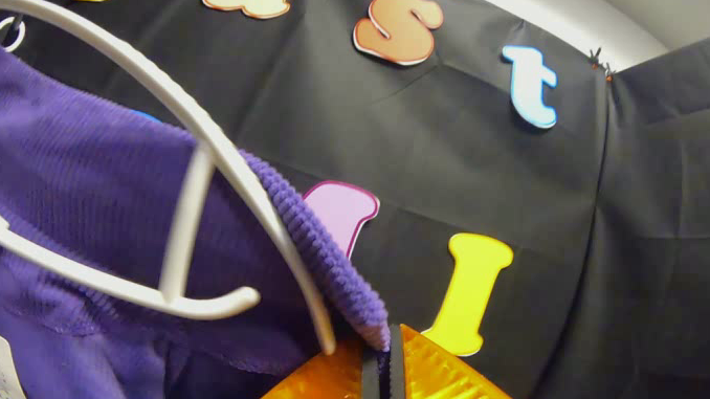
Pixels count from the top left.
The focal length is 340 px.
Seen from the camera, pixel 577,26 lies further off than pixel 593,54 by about 273 millimeters.
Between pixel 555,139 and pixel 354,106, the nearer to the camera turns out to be pixel 354,106.
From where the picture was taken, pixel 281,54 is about 597 millimeters away.
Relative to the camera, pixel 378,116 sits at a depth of 621 millimeters.
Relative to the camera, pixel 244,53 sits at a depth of 581 millimeters.
